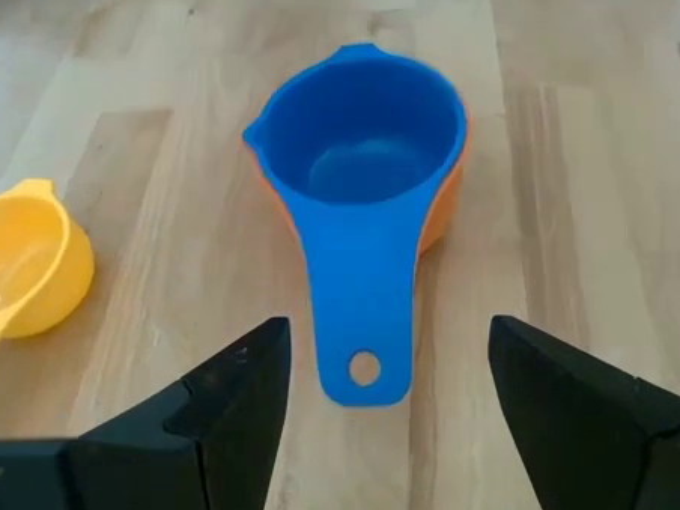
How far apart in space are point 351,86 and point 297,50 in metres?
0.111

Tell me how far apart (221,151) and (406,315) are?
0.529ft

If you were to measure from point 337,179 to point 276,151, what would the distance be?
0.037m

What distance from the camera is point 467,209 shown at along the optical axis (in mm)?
226

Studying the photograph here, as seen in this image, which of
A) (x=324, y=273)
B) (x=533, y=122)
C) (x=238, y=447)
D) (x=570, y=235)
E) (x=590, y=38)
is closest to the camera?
(x=238, y=447)

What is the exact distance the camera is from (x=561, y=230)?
213 millimetres

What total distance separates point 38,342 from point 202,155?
12.1 centimetres

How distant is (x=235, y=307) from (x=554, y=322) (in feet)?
0.440

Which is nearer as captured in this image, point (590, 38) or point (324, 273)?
point (324, 273)

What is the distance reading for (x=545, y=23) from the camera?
284 mm

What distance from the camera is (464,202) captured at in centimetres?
22.8

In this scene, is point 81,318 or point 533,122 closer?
point 81,318

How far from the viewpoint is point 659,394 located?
0.067m

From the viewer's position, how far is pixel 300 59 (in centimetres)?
29.7

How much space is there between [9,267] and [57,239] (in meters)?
0.028

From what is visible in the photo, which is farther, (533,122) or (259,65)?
(259,65)

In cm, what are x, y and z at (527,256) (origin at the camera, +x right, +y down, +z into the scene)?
(8.1, 0.1, 21.0)

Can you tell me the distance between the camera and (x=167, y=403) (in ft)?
0.220

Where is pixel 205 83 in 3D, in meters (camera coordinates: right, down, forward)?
(-0.082, -0.104, 0.297)

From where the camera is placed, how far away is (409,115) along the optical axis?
210 mm

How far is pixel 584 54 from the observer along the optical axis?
0.875 feet

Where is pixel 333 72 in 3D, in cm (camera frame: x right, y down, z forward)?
(-0.3, -7.7, 20.6)

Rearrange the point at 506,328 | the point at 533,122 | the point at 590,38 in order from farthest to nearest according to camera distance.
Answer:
the point at 590,38
the point at 533,122
the point at 506,328
